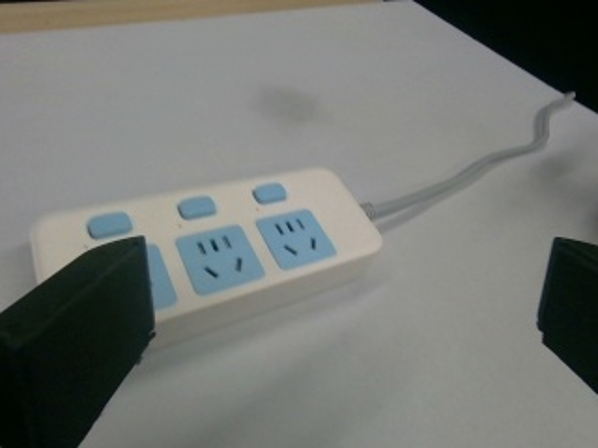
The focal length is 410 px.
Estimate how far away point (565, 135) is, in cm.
44.6
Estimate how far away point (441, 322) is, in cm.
23.6
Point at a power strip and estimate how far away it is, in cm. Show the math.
Pixel: (256, 241)
Edges: (197, 189), (220, 324)
Apparent span = sqrt((220 - 197)^2 + (324 - 189)^2) = 137 px
Real span: about 7.2 cm
Depth = focal length * real span / apparent span = 410 * 7.2 / 137 = 21.5 cm
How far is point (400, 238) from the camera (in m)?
0.273
